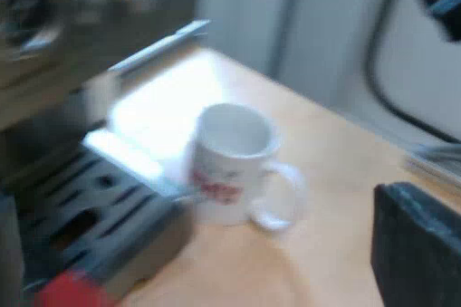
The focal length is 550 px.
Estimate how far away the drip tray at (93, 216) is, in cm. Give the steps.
True size ~ 13.1 cm
Edges: (43, 163), (140, 280)
Apparent size = sqrt((140 - 43)**2 + (280 - 163)**2) = 152 px
Distance from the camera = focal length * true size / apparent size = 550 * 13.1 / 152 = 47.4 cm
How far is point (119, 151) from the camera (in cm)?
51.1
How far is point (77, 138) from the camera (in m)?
0.52
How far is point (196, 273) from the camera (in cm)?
48.5
